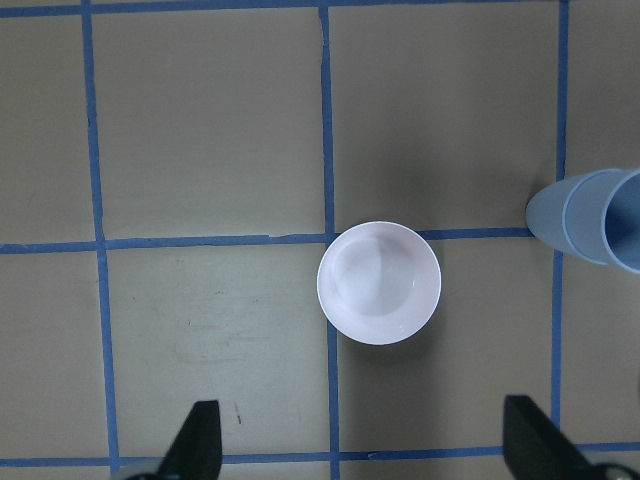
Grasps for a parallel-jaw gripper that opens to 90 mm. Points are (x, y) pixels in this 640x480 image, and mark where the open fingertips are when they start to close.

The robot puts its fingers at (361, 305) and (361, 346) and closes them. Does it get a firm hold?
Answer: Yes

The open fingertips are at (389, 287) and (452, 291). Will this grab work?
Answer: Yes

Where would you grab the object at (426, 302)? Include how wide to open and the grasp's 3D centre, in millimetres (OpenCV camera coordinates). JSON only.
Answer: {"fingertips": [[384, 277], [452, 273]], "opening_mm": 71, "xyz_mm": [93, 38, 482]}

